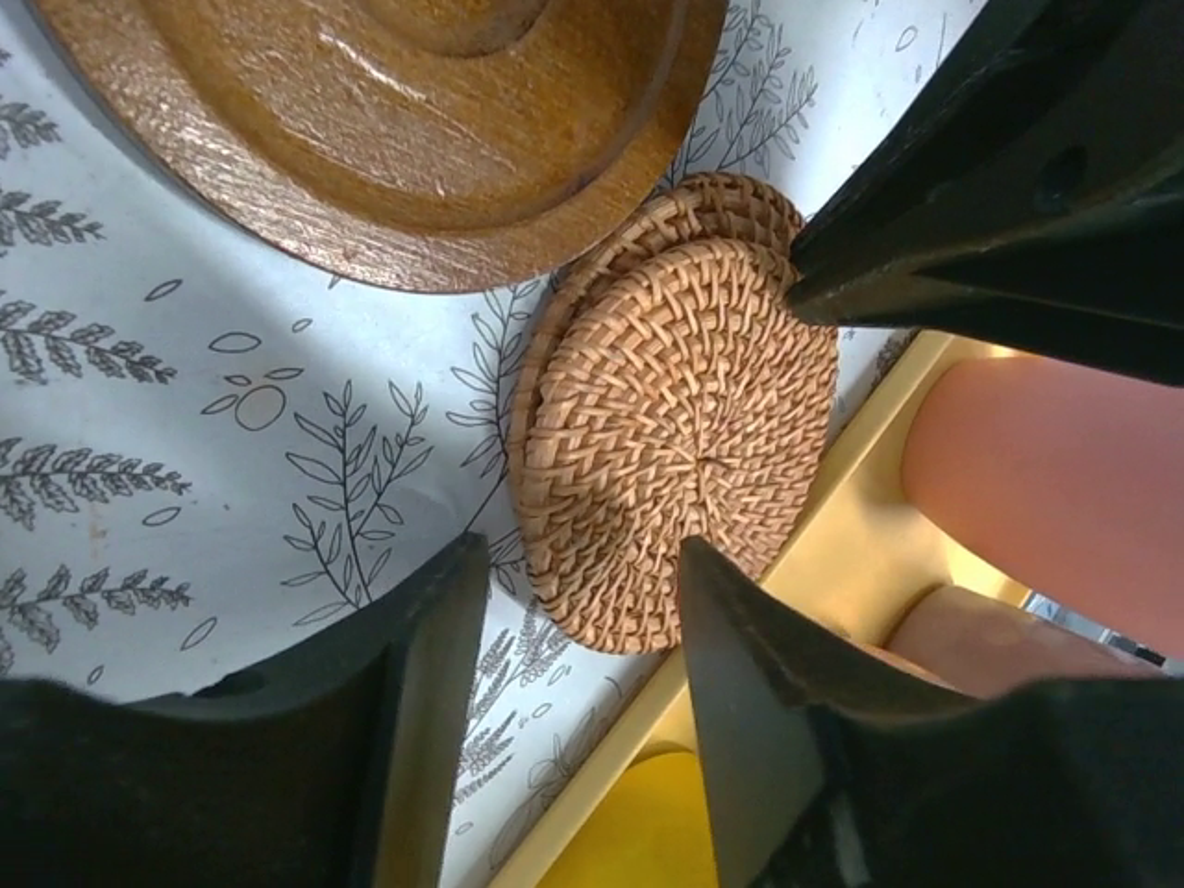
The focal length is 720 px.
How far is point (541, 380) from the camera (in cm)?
13.5
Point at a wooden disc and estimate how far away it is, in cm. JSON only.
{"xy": [433, 147], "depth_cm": 10.8}
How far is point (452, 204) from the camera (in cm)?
11.2
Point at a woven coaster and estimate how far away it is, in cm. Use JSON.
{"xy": [685, 406], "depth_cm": 15.4}
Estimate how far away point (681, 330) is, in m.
0.146
